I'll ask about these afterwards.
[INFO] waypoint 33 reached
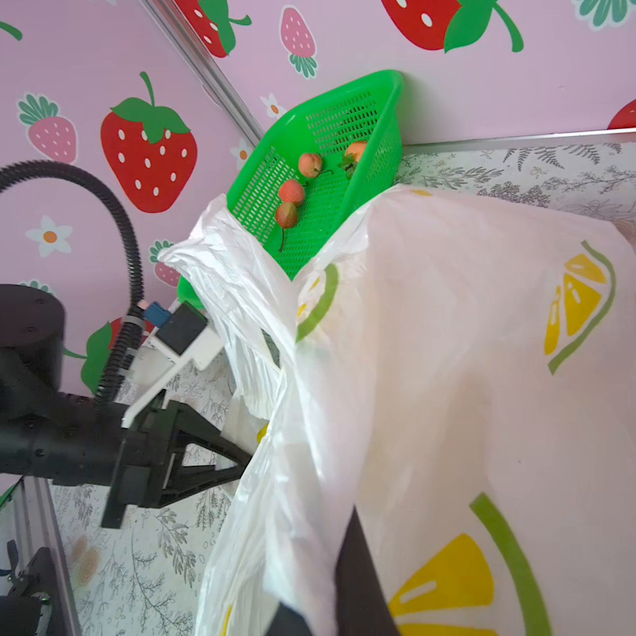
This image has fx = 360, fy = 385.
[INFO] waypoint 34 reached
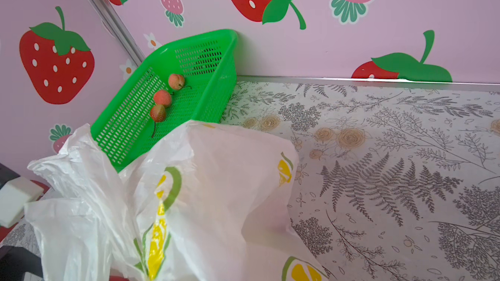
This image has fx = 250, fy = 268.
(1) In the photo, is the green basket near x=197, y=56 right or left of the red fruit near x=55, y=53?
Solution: right
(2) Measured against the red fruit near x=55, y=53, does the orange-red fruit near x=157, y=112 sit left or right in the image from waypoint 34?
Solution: right
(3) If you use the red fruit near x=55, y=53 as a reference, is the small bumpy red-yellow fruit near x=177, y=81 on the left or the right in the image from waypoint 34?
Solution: right
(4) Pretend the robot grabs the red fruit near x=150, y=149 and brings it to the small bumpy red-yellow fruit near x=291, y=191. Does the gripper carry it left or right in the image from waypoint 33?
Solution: right
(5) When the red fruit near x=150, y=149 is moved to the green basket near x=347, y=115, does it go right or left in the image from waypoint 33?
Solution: right
